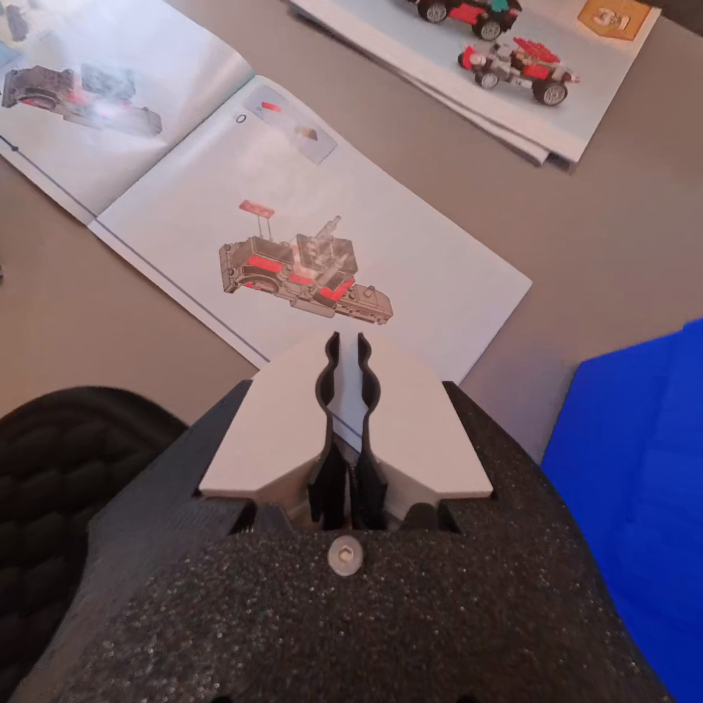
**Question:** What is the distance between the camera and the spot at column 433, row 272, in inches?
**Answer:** Around 6.1 in.

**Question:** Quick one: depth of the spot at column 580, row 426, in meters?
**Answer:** Around 0.124 m.

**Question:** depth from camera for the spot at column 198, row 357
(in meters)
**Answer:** Around 0.142 m.

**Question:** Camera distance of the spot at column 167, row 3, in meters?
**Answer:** Around 0.176 m.

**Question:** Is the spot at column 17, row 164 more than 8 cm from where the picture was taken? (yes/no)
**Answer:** Yes.

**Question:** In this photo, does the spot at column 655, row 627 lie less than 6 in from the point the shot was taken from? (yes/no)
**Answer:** Yes.

